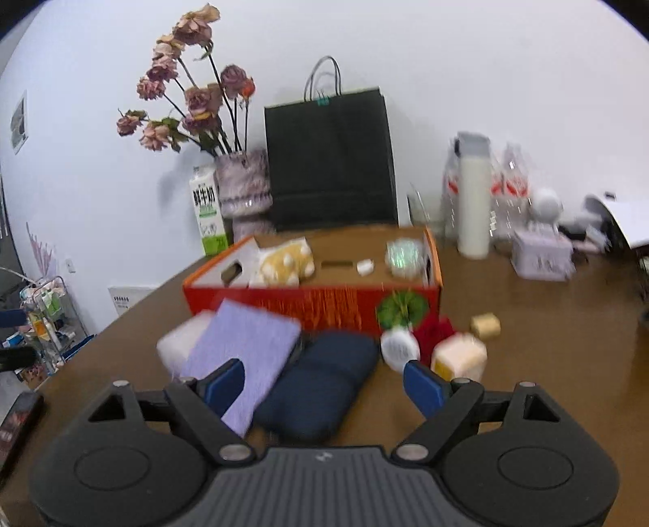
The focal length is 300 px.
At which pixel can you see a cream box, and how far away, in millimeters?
(458, 357), 230 millimeters

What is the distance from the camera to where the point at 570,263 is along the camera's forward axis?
37.9cm

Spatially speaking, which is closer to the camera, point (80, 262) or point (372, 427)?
point (372, 427)

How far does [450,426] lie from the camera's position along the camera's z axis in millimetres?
65

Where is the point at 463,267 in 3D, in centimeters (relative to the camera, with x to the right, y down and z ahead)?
(23.4, -4.2, 47.6)

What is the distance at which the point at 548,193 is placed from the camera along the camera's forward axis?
473 millimetres

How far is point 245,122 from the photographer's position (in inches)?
21.89

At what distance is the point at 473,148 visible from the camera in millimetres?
419

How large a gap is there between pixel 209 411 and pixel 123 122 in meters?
0.734

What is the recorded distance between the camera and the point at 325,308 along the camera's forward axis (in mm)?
326

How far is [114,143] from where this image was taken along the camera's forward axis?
76.3cm

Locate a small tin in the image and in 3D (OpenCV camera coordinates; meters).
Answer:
(542,256), at (0.346, -0.057, 0.392)

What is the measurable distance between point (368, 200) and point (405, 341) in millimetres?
355

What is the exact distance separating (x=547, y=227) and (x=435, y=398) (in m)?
0.617

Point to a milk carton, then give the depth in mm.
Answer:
(209, 215), 674 mm

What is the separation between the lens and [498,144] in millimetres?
506

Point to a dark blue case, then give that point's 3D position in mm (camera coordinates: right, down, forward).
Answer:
[321, 385], at (-4, 77, 239)

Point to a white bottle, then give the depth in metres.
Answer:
(473, 203), 0.465 metres

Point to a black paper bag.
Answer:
[329, 162]

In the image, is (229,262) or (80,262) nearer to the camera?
(229,262)

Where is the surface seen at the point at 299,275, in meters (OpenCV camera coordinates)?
(-0.041, -0.026, 0.464)

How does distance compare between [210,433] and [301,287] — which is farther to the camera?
[301,287]

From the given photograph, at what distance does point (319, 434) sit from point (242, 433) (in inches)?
2.77
